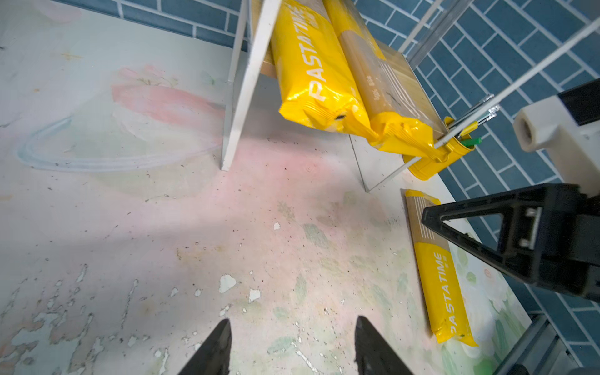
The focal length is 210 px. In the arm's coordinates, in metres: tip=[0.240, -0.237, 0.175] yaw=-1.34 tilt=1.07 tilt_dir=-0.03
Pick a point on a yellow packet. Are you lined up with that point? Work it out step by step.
Yellow packet: at (448, 322)
Where the gripper would land if it went straight down: (222, 338)
Gap right in the image ≈ 0.341 m
Gap up in the image ≈ 0.017 m
Image right, in the arm's axes = (cos(yaw), sin(yaw)) = (cos(-1.34), sin(-1.34)) = (0.229, -0.973)
Image up, in the arm's axes = (-sin(yaw), cos(yaw)) = (0.973, 0.229)
Move = gap right * image right + gap up * image up = 0.341 * (0.229, -0.973) + 0.017 * (0.973, 0.229) = (0.095, -0.328) m
Target = tip + move = (0.240, -0.237) + (0.095, -0.328) = (0.335, -0.565) m
Distance to move = sqrt(0.095^2 + (-0.328)^2) = 0.341 m
Lined up (within 0.02 m)? 0.341 >= 0.02, so no
